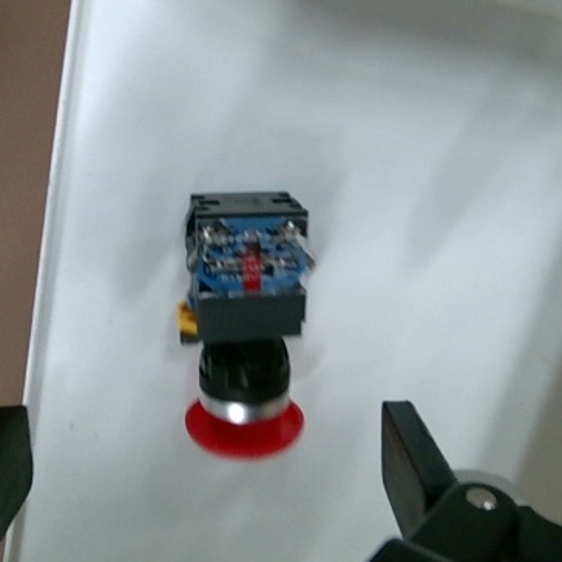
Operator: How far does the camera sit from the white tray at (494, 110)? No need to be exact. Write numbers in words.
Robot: two hundred fifteen millimetres
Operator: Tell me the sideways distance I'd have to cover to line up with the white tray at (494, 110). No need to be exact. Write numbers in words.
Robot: one hundred one millimetres right
